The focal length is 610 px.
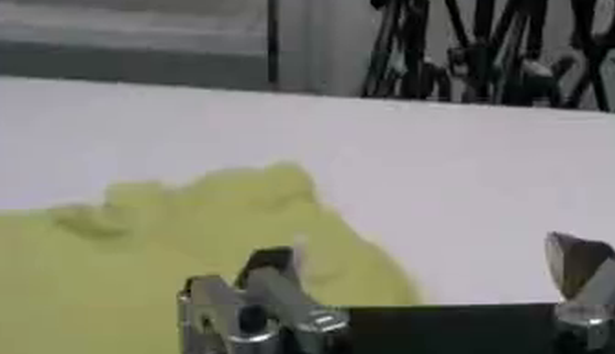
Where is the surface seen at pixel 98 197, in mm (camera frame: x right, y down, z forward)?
(-152, 14, 488)

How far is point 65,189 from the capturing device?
497 millimetres

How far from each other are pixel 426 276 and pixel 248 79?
1.150 m

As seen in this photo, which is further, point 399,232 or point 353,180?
point 353,180

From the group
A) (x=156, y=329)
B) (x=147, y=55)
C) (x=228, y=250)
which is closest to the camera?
(x=156, y=329)

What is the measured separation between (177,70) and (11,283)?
1.172 metres

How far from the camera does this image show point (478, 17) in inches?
45.62

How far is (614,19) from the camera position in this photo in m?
1.285

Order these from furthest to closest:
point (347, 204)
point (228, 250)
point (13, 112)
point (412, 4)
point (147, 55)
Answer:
point (147, 55)
point (412, 4)
point (13, 112)
point (347, 204)
point (228, 250)

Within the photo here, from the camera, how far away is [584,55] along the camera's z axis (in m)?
1.270

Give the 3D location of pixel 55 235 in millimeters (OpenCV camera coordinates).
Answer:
(-158, 36, 429)

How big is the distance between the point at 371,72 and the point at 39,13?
27.04 inches

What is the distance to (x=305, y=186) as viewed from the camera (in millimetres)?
468

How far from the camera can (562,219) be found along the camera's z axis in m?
0.451

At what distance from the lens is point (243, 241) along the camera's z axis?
1.376 ft

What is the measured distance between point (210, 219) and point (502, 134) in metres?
0.307

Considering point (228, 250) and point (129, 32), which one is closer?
point (228, 250)

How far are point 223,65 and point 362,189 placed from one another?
3.438 feet

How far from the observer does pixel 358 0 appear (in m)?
1.580

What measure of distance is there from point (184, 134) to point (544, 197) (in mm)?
328

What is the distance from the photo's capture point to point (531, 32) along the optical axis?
120.9cm

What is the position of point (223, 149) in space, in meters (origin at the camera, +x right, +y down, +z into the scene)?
(-0.072, -0.025, 0.560)

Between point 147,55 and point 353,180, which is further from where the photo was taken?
point 147,55
